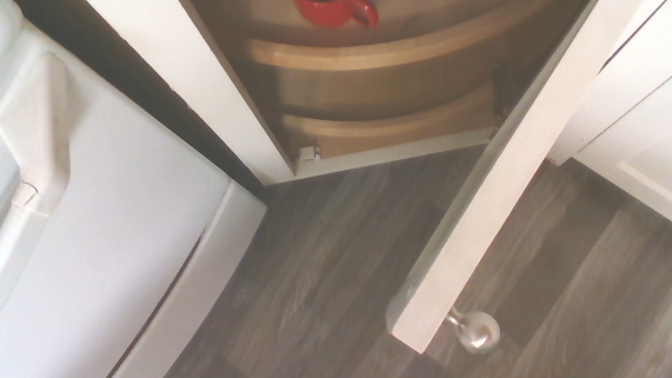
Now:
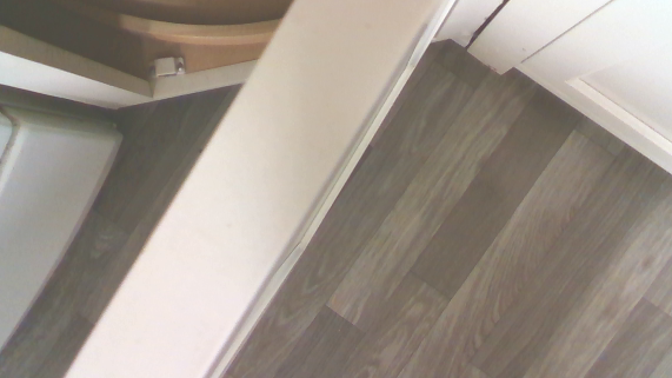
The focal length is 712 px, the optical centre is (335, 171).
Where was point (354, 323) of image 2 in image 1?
[445, 365]
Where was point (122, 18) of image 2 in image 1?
[283, 116]
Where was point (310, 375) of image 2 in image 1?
out of view
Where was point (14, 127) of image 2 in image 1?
[229, 182]
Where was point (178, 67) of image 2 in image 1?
[315, 154]
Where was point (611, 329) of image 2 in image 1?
[660, 373]
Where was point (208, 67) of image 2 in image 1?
[334, 155]
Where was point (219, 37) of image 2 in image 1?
[348, 130]
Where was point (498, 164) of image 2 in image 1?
[559, 235]
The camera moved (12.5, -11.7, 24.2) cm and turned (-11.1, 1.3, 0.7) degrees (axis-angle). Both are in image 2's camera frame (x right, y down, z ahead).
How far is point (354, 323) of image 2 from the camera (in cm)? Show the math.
Same point in image 1: (445, 365)
Lens distortion: small
Corrected for the turn = (445, 365) rotated by (11.1, -1.3, -0.7) degrees = (427, 221)
Disparity in y = 221 - 323 = -102 px
Pixels from centre = 221 - 171 = 50 px
Depth = (focal length * move down - pixels from centre * move ahead) / disparity = (712 * (-11.7) - 50 * 24.2) / (-102) = (-8330.4 - 1210) / (-102) = -9540.4 / (-102) = 93.5 cm
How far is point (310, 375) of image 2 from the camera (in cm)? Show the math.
Same point in image 1: out of view, so can't triangulate
Depth by eye ~ 93.9 cm
